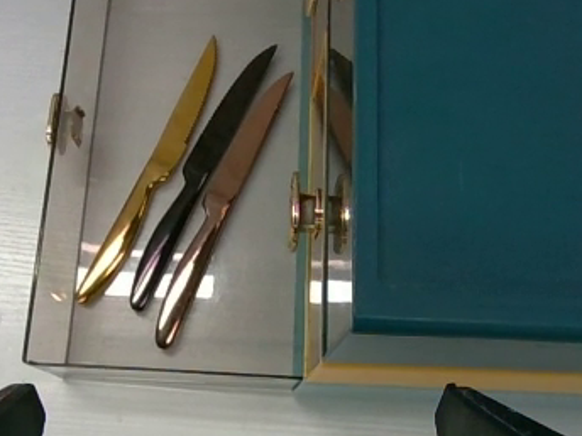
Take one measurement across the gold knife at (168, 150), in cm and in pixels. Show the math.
True span: about 20.1 cm
Edge pixels: (89, 302), (218, 56)
Span in pixels = sqrt((218 - 89)^2 + (302 - 56)^2) = 278 px
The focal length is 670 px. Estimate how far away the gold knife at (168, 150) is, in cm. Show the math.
Depth = focal length * true span / span in pixels = 670 * 20.1 / 278 = 48.4 cm
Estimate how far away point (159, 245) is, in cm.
44.9
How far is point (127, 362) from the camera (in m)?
0.44
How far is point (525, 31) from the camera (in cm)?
23.0
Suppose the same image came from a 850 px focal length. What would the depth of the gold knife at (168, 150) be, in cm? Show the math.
Depth = focal length * true span / span in pixels = 850 * 20.1 / 278 = 61.5 cm
